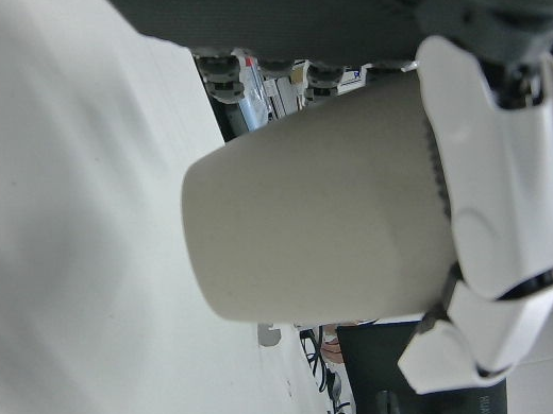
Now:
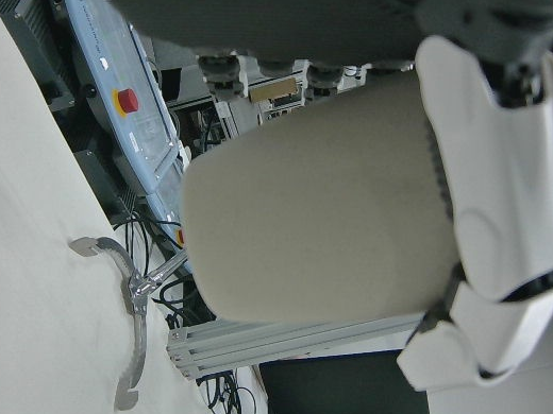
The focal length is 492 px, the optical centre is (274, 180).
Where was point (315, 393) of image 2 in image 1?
[390, 360]
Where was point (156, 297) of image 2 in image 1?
hidden
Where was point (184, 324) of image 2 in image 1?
hidden
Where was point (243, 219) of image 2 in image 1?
moved
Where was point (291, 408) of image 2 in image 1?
[366, 374]
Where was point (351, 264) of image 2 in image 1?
moved
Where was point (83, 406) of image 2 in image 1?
[242, 337]
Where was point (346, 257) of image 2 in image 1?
moved
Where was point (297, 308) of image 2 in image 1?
moved
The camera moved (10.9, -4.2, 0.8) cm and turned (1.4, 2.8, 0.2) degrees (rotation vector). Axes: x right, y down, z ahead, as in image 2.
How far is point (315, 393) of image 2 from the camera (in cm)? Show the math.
Same point in image 1: (390, 360)
Lens distortion: small
Corrected for the turn = (390, 360) rotated by (-1.4, -2.8, -0.2) degrees = (366, 371)
Shift in x = 366 − 315 = 51 px
Pixels from centre = 366 − 274 = 92 px
Depth = (focal length × move right − pixels from centre × move ahead) ÷ shift = (492 × 10.9 − 92 × 0.8) ÷ 51 = (5362.8 − 73.6) ÷ 51 = 5289.2 ÷ 51 = 103.7 cm
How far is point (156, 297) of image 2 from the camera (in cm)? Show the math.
Same point in image 1: hidden, so can't triangulate
Depth ≈ 68.1 cm
